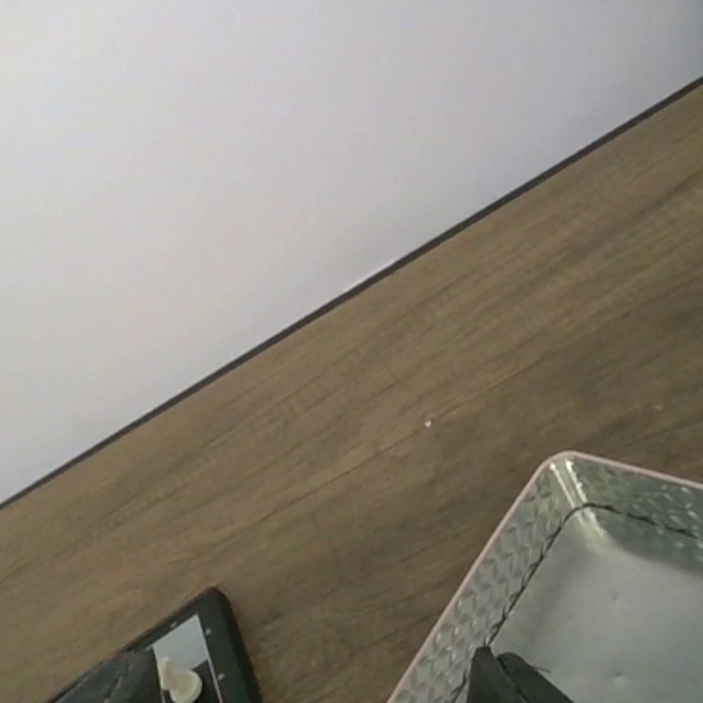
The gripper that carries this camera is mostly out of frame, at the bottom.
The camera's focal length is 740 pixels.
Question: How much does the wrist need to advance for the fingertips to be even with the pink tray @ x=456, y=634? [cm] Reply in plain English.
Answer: Along the tool axis, the pink tray @ x=456, y=634 sits beyond the tool tip by 18.3 centimeters.

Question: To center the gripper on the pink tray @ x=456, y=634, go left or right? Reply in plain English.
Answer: To line up with the pink tray @ x=456, y=634, the gripper must shift right.

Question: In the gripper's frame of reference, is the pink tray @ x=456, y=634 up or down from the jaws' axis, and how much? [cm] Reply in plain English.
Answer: The up/down offset of the pink tray @ x=456, y=634 from the tool axis, in gripper coordinates, is 14.3 centimeters down.

